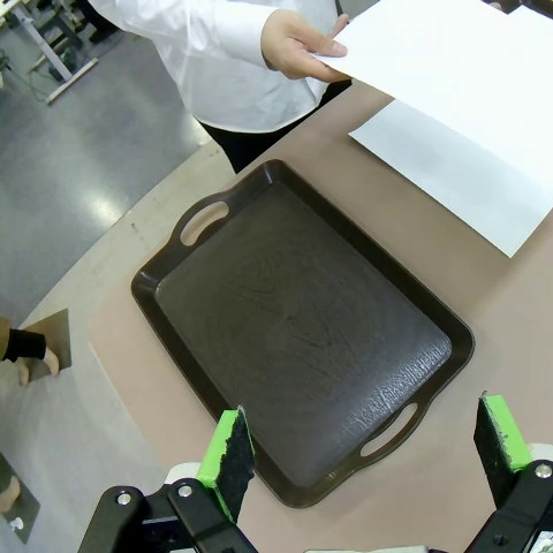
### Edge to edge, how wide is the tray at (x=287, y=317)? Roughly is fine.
292 mm

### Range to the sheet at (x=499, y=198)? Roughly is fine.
541 mm

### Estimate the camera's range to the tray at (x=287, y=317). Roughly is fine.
520 mm

